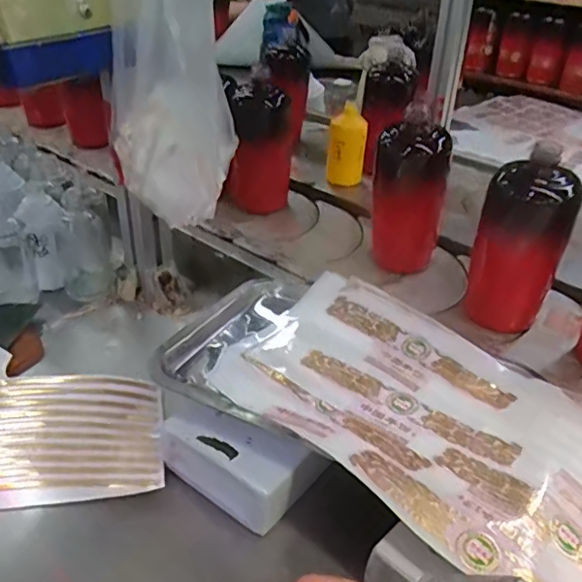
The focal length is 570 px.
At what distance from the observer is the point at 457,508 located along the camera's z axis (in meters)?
0.357

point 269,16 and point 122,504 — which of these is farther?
point 269,16

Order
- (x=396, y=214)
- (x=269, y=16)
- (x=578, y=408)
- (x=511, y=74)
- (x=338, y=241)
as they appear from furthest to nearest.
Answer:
(x=511, y=74) > (x=269, y=16) > (x=338, y=241) > (x=396, y=214) > (x=578, y=408)

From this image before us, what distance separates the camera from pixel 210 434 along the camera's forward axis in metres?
0.422

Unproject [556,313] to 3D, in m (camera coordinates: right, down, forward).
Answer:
(0.289, 0.025, 0.617)

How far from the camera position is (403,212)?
0.642 m

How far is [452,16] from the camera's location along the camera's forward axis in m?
0.949

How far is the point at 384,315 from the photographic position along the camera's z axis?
0.549 meters

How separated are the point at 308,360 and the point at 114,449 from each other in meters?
0.177

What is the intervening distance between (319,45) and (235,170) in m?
0.698

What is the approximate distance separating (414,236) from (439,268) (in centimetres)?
5.7

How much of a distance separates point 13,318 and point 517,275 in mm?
516

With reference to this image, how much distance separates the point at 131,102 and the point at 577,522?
0.455 meters

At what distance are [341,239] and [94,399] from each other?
37.6 cm

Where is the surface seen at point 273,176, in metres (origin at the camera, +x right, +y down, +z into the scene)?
(-0.025, -0.159, 0.784)

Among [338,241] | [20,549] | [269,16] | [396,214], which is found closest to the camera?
[20,549]

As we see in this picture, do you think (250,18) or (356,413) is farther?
(250,18)

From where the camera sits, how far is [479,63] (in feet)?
4.850

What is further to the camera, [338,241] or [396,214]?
[338,241]

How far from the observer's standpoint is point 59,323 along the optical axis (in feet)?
1.967

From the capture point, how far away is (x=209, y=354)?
19.81 inches

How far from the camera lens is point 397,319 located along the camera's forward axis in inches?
21.48

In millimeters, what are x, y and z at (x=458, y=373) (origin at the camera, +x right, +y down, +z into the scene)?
(146, 72, 496)
